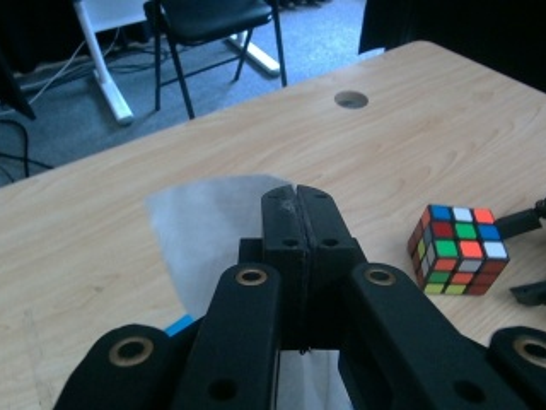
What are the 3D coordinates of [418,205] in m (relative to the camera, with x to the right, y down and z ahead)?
(0.159, 0.001, 0.410)

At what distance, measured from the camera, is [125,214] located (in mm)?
403

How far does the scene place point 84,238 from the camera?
14.97 inches

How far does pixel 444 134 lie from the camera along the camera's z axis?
0.498m

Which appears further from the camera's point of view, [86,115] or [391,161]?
[86,115]

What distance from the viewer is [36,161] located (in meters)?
1.394

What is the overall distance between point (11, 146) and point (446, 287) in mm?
1690

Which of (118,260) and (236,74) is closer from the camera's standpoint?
(118,260)

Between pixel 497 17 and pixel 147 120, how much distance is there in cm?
134.9

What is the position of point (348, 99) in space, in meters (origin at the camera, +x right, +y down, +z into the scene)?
(0.113, -0.156, 0.556)

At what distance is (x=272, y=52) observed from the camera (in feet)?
6.364

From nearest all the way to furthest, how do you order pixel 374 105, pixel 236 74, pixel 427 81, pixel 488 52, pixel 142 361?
pixel 142 361 → pixel 374 105 → pixel 427 81 → pixel 488 52 → pixel 236 74

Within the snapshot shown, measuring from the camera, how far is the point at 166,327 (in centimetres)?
31.2

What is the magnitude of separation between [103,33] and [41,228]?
1852 mm

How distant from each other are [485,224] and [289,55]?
179.5 centimetres

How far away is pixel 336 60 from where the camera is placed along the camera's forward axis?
188.2 cm

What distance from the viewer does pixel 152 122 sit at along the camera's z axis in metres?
1.554

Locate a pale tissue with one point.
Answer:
(205, 226)
